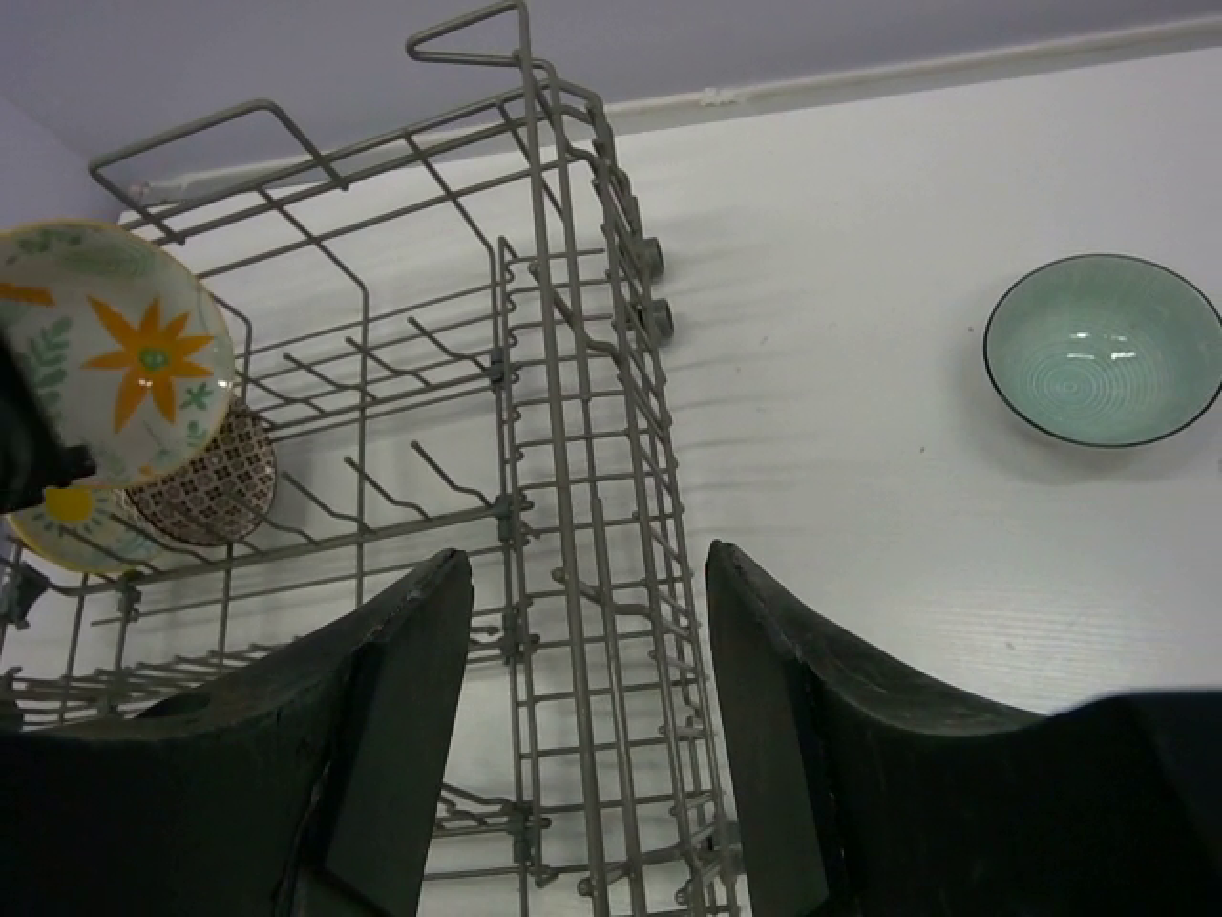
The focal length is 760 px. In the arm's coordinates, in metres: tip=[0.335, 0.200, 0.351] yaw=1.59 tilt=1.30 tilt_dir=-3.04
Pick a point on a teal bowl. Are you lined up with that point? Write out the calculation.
Teal bowl: at (1100, 342)
Where the gripper would land if lowered straight down: (773, 708)
Gap right in the picture ≈ 0.204 m
Gap up in the picture ≈ 0.185 m
Picture right, in the arm's axes = (cos(yaw), sin(yaw)) = (cos(1.59), sin(1.59)) = (-0.019, 1.000)
Picture up, in the arm's axes = (-sin(yaw), cos(yaw)) = (-1.000, -0.019)
Move = gap right × picture right + gap up × picture up = 0.204 × (-0.019, 1.000) + 0.185 × (-1.000, -0.019) = (-0.189, 0.200) m
Target = tip + move = (0.335, 0.200) + (-0.189, 0.200) = (0.146, 0.400) m
Length of the move = √((-0.189)² + 0.200²) = 0.275 m
Lined up (within 0.02 m)? 0.275 ≥ 0.02, so no
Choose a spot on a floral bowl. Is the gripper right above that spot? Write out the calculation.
Floral bowl: at (117, 335)
Where the gripper would land if lowered straight down: (773, 708)
Gap right in the picture ≈ -0.280 m
Gap up in the picture ≈ 0.168 m
Picture right, in the arm's axes = (cos(yaw), sin(yaw)) = (cos(1.59), sin(1.59)) = (-0.019, 1.000)
Picture up, in the arm's axes = (-sin(yaw), cos(yaw)) = (-1.000, -0.019)
Move = gap right × picture right + gap up × picture up = -0.280 × (-0.019, 1.000) + 0.168 × (-1.000, -0.019) = (-0.163, -0.283) m
Target = tip + move = (0.335, 0.200) + (-0.163, -0.283) = (0.172, -0.083) m
Length of the move = √((-0.163)² + (-0.283)²) = 0.327 m
Lined up (within 0.02 m)? 0.327 ≥ 0.02, so no
